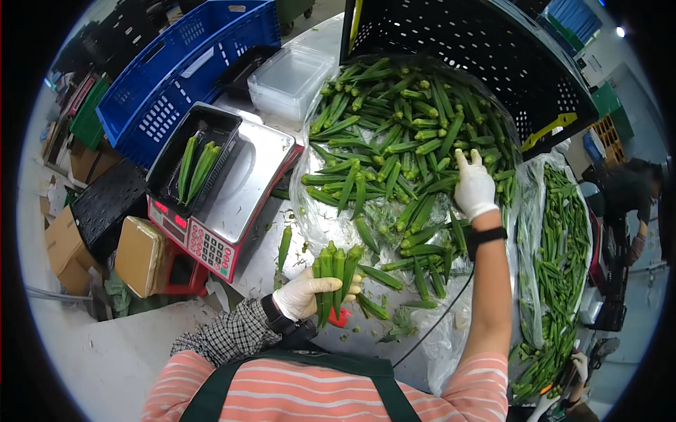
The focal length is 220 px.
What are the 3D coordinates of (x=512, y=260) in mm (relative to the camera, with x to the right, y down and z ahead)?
(488, 139, 481)

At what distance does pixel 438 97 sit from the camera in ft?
1.344

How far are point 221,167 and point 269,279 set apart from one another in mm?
242

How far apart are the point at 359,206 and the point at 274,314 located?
25.8 cm

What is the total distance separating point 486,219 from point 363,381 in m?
0.295

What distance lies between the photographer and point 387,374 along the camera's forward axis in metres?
0.221

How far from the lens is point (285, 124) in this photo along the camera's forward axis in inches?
19.27

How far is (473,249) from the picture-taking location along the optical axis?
31.9cm

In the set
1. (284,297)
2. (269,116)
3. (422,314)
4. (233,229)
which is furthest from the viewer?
(269,116)

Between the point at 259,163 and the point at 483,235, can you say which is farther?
the point at 259,163

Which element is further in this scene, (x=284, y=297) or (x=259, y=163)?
(x=259, y=163)

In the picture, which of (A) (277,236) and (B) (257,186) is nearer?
(B) (257,186)

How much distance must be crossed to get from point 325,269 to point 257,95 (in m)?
0.438

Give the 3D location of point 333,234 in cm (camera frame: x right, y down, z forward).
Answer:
(-2.5, 4.6, 45.0)

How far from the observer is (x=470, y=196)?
31.7 centimetres

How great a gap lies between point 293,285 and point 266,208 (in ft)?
0.689

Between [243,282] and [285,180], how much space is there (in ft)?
0.795

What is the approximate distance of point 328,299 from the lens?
311 millimetres

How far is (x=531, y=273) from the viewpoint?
456 millimetres

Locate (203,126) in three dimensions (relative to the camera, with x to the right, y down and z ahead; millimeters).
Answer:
(-297, -179, 352)

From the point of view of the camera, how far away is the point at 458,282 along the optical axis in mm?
454

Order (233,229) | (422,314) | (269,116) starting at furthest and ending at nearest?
1. (269,116)
2. (422,314)
3. (233,229)

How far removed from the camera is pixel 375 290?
0.436 meters
